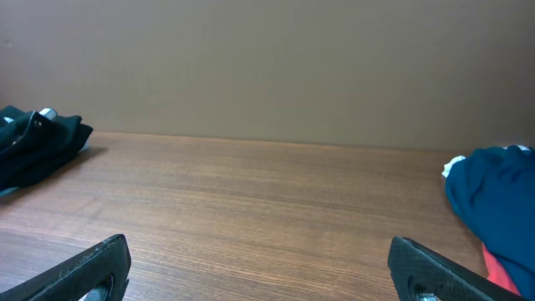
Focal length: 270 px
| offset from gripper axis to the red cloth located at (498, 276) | right 0.251m / down 0.174m |
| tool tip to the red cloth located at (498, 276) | 0.335m |
